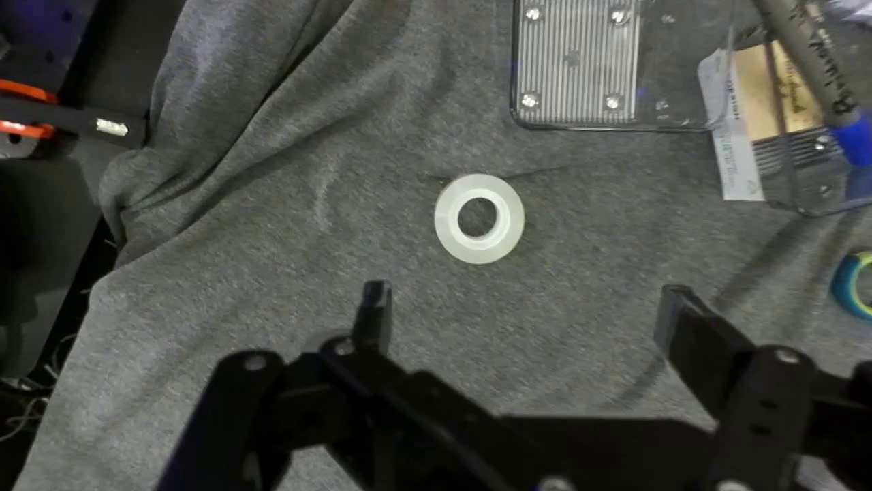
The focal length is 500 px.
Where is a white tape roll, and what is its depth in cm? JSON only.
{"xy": [482, 249], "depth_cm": 31.5}
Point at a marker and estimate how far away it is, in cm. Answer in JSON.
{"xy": [788, 21], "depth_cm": 23.9}
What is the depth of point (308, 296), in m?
0.323
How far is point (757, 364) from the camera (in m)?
0.110
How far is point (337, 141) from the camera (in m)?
0.305
